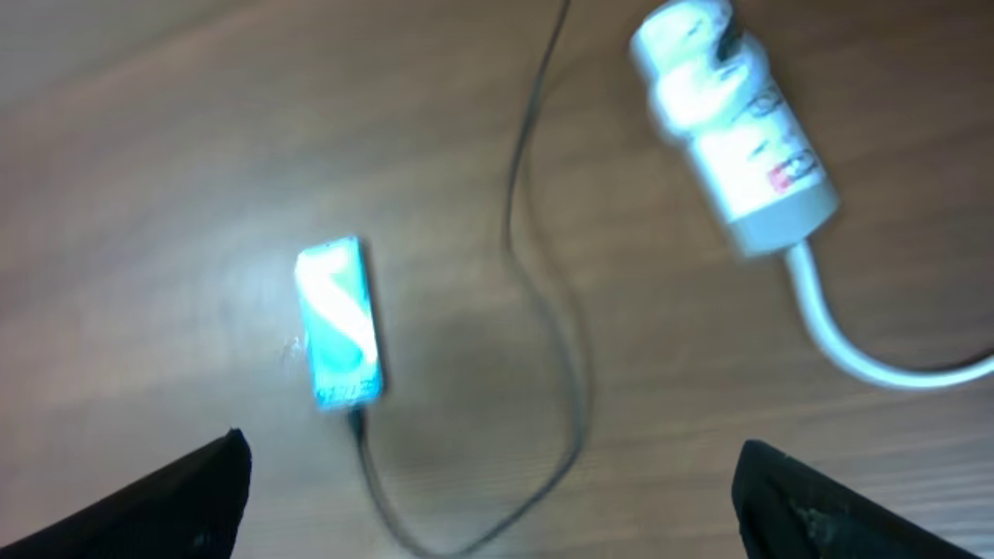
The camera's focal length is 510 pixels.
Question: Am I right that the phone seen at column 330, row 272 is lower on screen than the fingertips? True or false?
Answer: false

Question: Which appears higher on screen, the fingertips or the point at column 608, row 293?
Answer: the point at column 608, row 293

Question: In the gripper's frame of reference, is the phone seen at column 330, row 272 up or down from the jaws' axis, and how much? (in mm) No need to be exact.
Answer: 121 millimeters down

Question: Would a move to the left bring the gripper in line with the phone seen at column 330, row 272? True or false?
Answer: true

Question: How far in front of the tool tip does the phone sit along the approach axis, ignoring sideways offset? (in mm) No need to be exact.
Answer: approx. 361 millimeters

